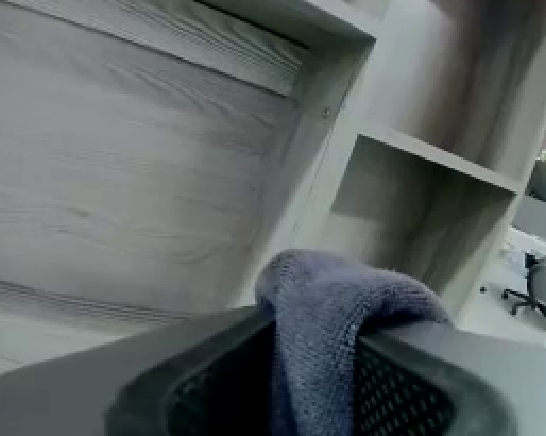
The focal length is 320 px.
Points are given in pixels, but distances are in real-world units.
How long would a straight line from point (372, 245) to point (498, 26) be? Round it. Roughly 0.35 metres.
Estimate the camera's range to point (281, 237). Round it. Roughly 0.26 metres.
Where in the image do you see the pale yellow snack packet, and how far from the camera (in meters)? No pale yellow snack packet in this image.
